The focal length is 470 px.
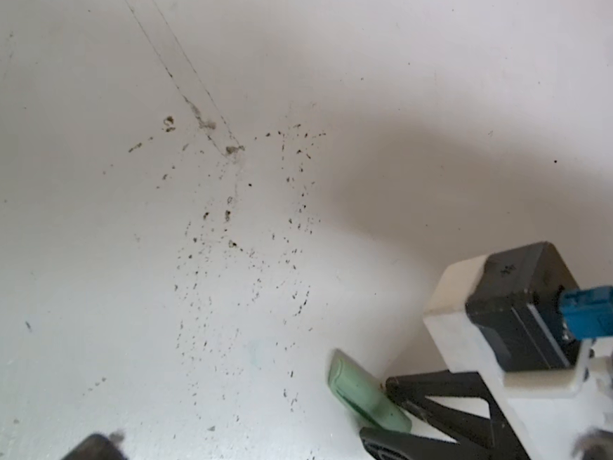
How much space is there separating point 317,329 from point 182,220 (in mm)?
89

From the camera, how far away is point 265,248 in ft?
0.817

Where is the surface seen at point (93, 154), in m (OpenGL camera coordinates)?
(-0.094, 0.032, -0.219)

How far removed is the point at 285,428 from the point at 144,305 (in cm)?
9.2

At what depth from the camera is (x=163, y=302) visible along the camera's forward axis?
0.228 meters

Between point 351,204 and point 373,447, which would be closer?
point 373,447

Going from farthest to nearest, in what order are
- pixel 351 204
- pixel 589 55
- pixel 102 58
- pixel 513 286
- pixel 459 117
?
pixel 589 55 → pixel 459 117 → pixel 351 204 → pixel 102 58 → pixel 513 286

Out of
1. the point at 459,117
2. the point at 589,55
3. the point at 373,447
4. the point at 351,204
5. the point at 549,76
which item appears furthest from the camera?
the point at 589,55

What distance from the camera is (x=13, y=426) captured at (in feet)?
0.671

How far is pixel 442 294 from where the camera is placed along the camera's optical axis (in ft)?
0.545

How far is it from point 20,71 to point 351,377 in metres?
0.209

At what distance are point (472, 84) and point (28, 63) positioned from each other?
259mm

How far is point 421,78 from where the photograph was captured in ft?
0.974

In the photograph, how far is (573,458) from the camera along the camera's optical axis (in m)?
0.155

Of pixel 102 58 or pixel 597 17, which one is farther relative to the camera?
pixel 597 17

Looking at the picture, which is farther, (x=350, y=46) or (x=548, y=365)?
(x=350, y=46)

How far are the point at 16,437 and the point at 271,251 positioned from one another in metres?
0.125

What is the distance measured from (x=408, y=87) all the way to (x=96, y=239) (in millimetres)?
195

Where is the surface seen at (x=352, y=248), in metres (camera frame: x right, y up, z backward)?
(0.028, -0.009, -0.270)

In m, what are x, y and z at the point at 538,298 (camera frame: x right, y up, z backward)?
(0.073, -0.020, -0.141)

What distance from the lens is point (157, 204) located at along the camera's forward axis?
0.229 metres

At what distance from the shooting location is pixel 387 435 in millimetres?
237

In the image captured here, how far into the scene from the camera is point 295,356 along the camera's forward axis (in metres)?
0.253
